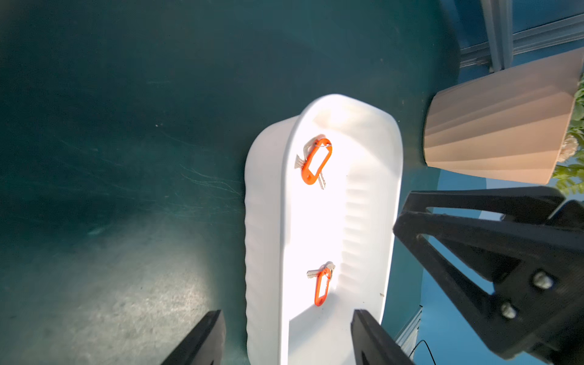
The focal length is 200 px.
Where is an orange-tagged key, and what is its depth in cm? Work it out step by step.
Location: (319, 156)
Opposite edges: (305, 182), (328, 139)
Size in the image = √((328 - 305)² + (182 - 139)²) = 49 px
True size ≈ 4.8 cm
Depth = focal length × true size / size in the image = 200 × 4.8 / 49 = 19.6 cm
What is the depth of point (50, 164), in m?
0.10
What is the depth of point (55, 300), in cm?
10.3
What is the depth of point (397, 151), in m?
0.19
